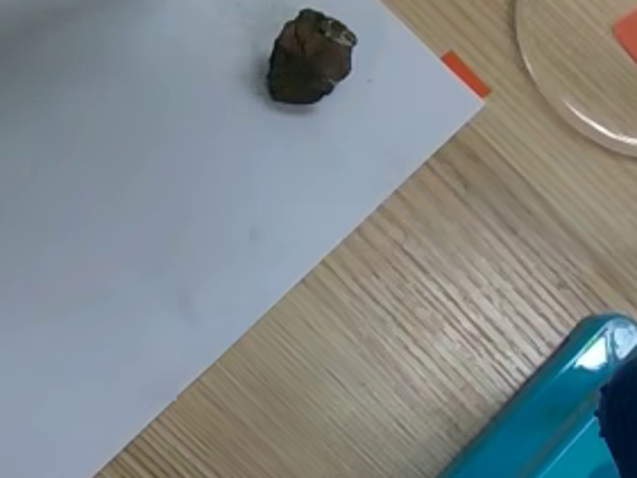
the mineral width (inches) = 1
